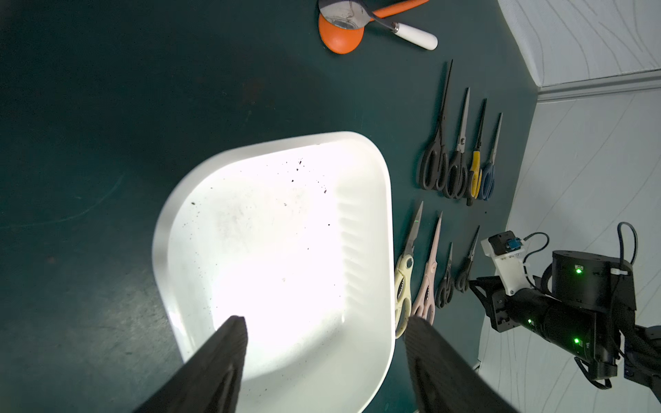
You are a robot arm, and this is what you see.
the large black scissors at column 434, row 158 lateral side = right
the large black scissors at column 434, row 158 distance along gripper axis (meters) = 0.24
